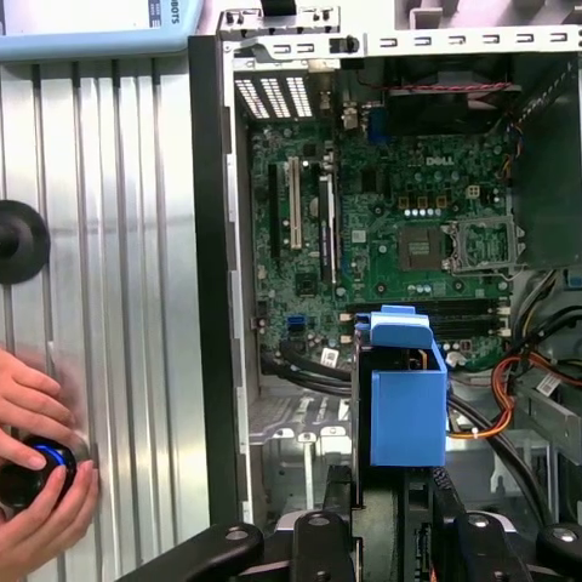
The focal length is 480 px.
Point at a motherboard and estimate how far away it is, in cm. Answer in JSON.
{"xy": [367, 223], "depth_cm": 46.3}
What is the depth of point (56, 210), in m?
0.477
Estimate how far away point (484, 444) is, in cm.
48.6
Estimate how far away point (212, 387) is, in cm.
30.7
